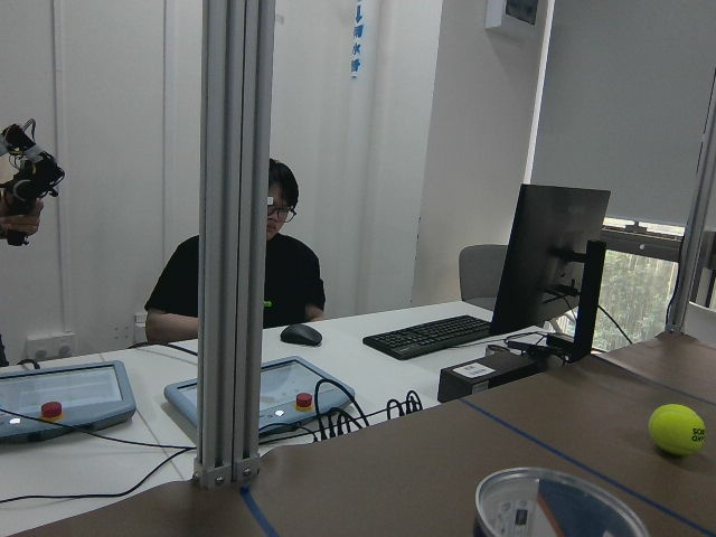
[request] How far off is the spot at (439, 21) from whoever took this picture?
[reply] 2.26 m from the camera.
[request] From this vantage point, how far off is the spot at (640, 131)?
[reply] The spot at (640, 131) sits about 2.49 m away.
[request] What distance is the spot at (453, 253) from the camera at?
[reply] Maybe 2.65 m.
